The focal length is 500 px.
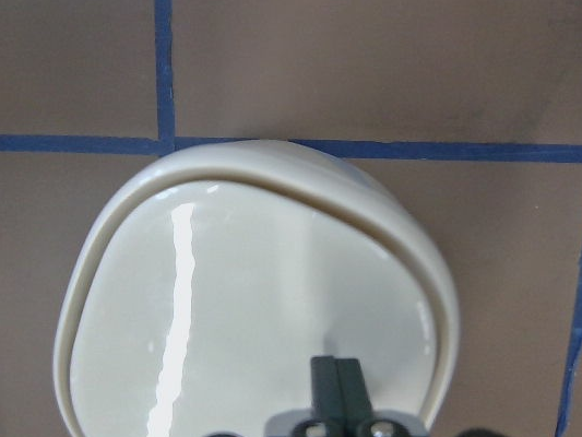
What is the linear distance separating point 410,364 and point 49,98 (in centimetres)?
24.6

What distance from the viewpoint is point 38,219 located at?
0.310 m

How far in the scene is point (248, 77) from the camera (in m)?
0.277

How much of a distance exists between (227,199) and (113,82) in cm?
16.7

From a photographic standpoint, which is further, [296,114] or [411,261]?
[296,114]

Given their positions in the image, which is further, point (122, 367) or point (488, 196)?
point (488, 196)

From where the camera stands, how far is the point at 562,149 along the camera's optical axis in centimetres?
27.0

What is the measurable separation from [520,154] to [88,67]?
0.245m

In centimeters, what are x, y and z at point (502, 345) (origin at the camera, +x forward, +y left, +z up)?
(30.0, -12.6, -7.6)

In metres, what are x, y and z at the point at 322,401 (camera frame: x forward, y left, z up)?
(0.132, -0.008, -0.047)

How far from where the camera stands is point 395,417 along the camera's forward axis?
128 millimetres

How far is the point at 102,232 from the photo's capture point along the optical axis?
0.565 ft

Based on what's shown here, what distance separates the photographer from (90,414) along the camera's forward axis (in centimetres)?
17.9

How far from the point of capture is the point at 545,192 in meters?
0.276

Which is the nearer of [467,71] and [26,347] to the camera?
[467,71]

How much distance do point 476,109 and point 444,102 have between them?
0.018 m

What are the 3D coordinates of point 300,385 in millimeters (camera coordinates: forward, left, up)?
(171, -3, -56)

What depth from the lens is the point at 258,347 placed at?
0.169 metres

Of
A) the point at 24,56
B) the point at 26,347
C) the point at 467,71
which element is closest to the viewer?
the point at 467,71

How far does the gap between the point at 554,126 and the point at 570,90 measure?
0.020 meters

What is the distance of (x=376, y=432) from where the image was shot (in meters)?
0.113

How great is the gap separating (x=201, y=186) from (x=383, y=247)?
6.0 cm

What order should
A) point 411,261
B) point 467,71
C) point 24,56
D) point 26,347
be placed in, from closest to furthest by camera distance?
point 411,261
point 467,71
point 24,56
point 26,347
